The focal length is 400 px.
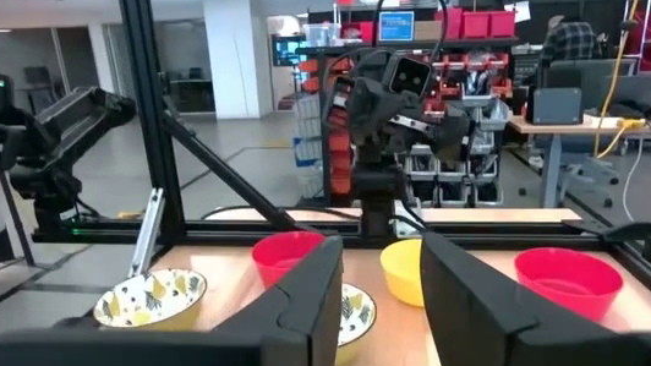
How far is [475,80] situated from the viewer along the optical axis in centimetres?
202.7

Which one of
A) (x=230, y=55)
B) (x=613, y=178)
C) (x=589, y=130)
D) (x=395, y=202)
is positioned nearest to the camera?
(x=395, y=202)

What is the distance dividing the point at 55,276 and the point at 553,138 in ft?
10.094

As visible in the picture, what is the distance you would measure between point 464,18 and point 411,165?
2.668ft

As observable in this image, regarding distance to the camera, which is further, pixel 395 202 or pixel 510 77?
pixel 510 77

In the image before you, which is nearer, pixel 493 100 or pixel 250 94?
pixel 493 100

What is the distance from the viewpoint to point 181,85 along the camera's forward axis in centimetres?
521.0

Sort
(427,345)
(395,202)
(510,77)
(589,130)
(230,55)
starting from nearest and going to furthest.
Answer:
(427,345) → (395,202) → (589,130) → (510,77) → (230,55)

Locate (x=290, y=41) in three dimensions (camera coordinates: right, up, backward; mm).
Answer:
(-433, 1780, -4959)

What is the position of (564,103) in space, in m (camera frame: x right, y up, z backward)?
(1.253, 0.416, -2.006)

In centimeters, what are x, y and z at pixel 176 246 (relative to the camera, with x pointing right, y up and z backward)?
(-26.2, -11.3, -70.6)

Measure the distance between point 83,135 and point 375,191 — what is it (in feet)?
1.914

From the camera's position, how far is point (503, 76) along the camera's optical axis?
2091 millimetres

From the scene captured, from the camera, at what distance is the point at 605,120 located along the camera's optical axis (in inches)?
78.18

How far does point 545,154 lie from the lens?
2.386m

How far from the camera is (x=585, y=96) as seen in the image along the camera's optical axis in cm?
204.2

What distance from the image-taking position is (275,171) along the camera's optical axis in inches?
146.40

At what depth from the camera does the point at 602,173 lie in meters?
3.308

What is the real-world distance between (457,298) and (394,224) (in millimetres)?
597

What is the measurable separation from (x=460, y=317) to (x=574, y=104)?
2.345 m

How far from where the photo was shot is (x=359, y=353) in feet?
1.396

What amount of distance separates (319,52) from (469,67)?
963mm
